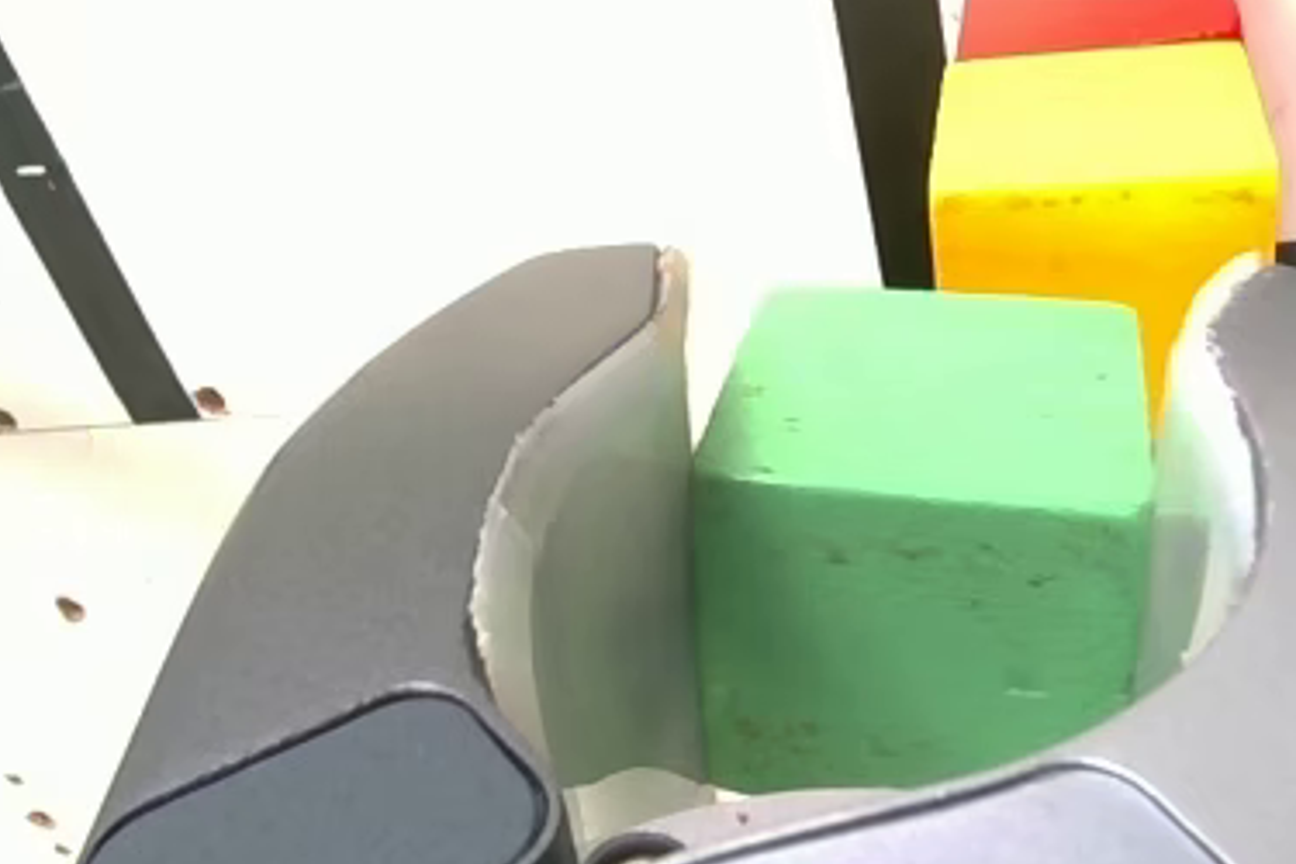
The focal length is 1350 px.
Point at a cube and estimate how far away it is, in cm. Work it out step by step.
Location: (1097, 174)
Edges: (931, 226), (1276, 226)
Size in the image = 1276 − 931 = 345 px
Actual size ≈ 4.0 cm
Depth = focal length × actual size / size in the image = 1350 × 4.0 / 345 = 15.7 cm
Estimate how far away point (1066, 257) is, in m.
0.165
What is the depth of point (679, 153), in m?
0.258
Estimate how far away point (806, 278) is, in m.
0.268
